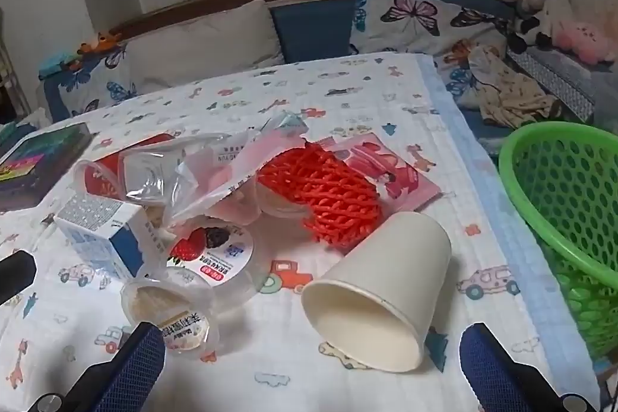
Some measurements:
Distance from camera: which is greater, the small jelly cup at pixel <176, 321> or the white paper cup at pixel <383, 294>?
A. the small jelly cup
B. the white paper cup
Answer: A. the small jelly cup
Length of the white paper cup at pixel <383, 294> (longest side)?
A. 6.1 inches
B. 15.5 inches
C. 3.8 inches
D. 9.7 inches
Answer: C. 3.8 inches
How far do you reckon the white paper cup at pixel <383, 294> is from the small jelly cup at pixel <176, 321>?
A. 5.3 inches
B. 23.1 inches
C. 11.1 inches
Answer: A. 5.3 inches
